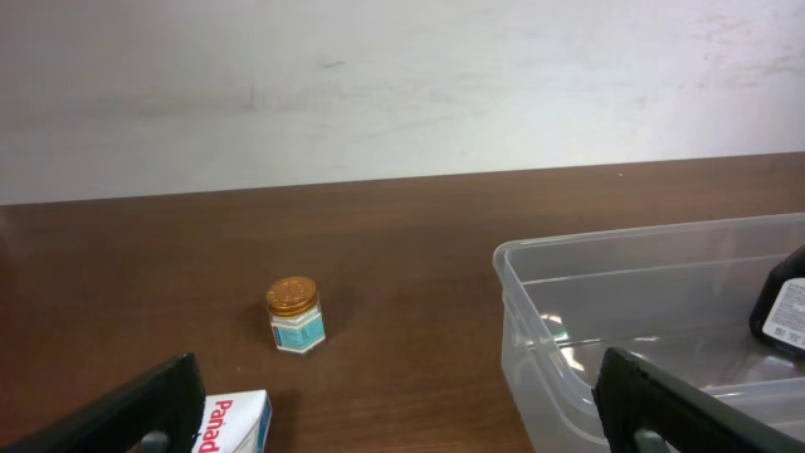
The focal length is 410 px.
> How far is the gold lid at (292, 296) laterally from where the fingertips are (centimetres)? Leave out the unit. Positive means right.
-8.4
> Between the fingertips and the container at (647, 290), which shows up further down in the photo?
The fingertips
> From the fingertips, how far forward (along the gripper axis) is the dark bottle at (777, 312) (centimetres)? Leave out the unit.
16.9
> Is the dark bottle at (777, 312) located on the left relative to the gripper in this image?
No
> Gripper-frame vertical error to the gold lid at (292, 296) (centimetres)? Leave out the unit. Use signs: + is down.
11.1
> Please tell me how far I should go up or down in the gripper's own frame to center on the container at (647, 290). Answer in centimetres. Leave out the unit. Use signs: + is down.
10.3
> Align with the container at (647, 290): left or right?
right
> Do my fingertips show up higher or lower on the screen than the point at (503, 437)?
Higher
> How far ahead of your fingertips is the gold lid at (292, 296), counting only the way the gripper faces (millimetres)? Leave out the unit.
184
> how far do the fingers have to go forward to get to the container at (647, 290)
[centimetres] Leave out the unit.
18.0
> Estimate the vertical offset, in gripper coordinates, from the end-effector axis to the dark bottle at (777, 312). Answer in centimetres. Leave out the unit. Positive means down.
11.4
